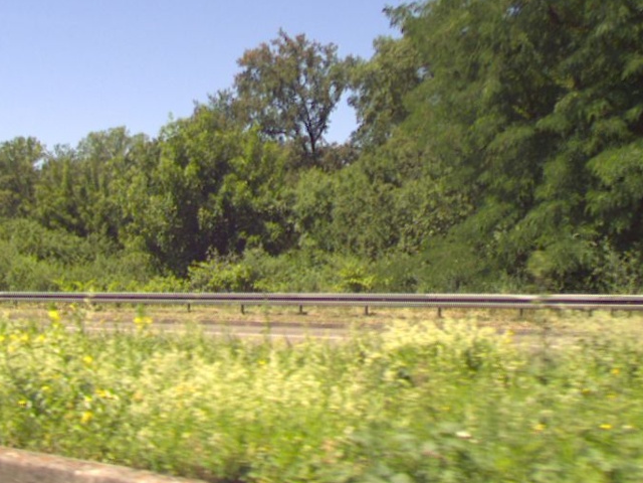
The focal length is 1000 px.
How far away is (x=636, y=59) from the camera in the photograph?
24.4 metres

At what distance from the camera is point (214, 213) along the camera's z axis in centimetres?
3380

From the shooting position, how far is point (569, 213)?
25298 millimetres

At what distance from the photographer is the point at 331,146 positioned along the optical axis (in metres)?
73.5

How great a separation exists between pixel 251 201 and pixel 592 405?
30590 millimetres

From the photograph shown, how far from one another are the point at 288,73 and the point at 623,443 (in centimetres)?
7332

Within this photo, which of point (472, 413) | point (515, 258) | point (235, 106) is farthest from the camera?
point (235, 106)

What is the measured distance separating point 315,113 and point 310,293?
50134 millimetres

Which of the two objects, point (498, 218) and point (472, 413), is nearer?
point (472, 413)

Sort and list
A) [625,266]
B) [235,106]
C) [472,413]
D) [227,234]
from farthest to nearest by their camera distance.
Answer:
[235,106], [227,234], [625,266], [472,413]

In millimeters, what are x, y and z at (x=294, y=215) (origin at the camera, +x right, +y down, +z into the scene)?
(-997, -840, 34670)

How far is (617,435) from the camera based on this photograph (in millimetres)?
3220

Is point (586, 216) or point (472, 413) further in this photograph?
point (586, 216)

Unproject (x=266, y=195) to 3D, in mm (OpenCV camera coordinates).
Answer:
(-2031, -1578, 35812)

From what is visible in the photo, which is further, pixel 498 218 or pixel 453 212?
pixel 453 212

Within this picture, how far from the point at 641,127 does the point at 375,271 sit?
7851 millimetres

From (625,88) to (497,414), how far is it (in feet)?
78.9

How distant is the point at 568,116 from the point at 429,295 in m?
5.62

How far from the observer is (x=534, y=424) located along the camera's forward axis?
3213mm

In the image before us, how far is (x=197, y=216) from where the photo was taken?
1319 inches

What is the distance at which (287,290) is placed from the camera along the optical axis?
30.8 meters

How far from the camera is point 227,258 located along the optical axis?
33981mm

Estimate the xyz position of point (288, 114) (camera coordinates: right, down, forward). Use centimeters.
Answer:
(-255, -910, 7439)
